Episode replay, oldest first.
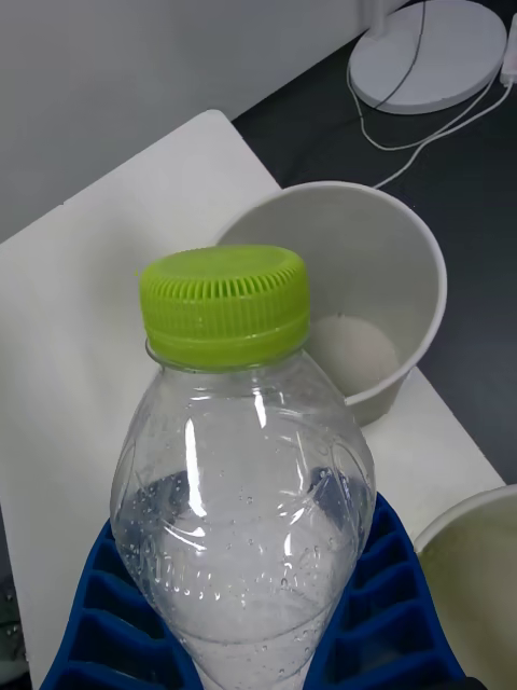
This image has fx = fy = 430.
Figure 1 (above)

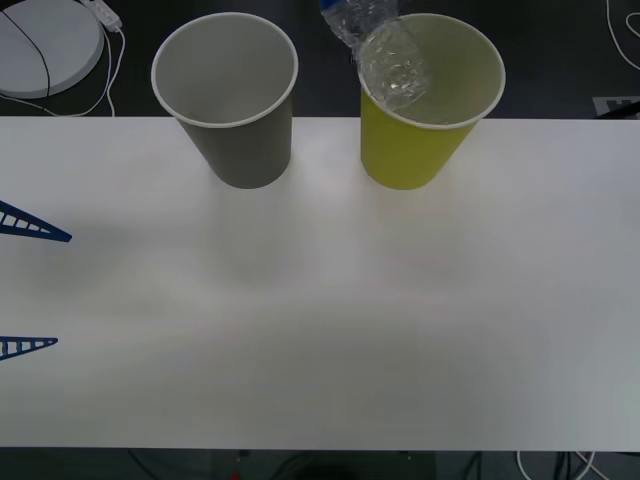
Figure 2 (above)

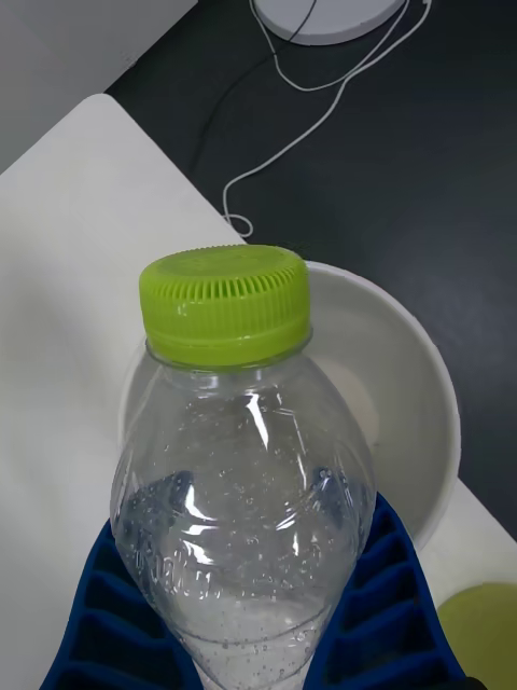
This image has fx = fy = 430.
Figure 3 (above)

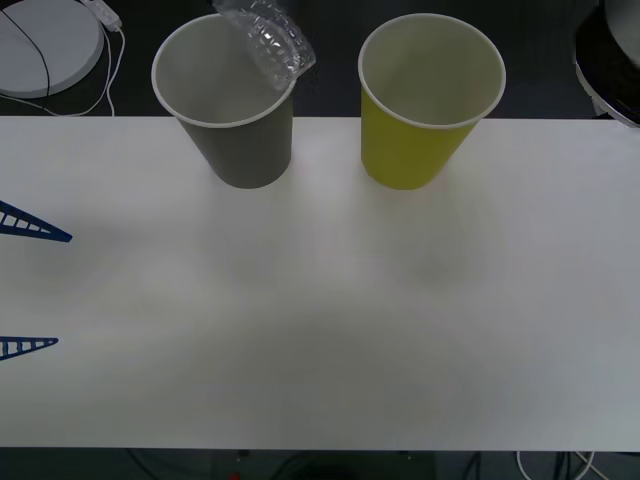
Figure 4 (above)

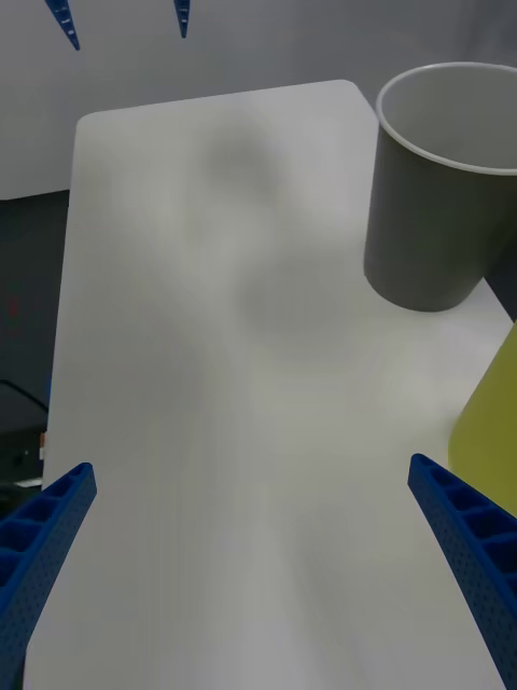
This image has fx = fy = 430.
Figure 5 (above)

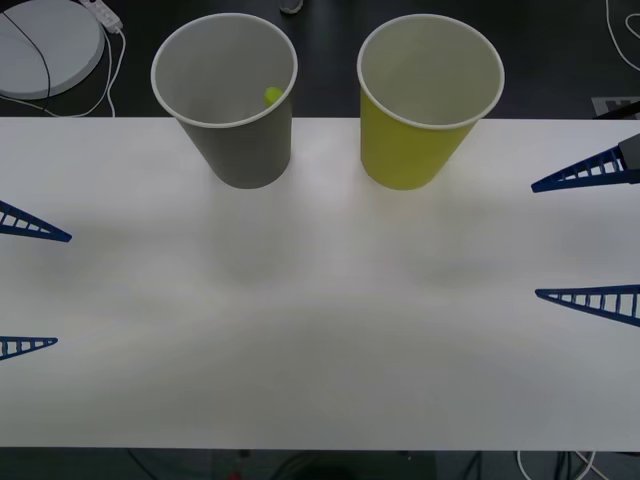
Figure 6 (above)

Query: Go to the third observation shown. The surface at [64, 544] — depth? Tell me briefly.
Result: Looks like 1.7 ft.
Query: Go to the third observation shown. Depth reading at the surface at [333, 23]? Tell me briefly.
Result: Roughly 4.6 ft from the viewpoint.
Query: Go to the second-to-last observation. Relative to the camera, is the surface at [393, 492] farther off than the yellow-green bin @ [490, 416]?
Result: Yep.
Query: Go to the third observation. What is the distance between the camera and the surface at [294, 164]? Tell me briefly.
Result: About 4.5 ft from the camera.
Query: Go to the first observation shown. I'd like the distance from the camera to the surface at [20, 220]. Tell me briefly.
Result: About 5.5 ft.
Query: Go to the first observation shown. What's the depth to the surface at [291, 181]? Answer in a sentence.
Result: The depth is 5.4 ft.
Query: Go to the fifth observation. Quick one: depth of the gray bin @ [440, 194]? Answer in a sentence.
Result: It's 1.3 ft away.
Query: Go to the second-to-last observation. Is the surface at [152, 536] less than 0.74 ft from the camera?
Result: Nope.
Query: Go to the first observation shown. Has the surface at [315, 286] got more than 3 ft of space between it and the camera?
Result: Nope.
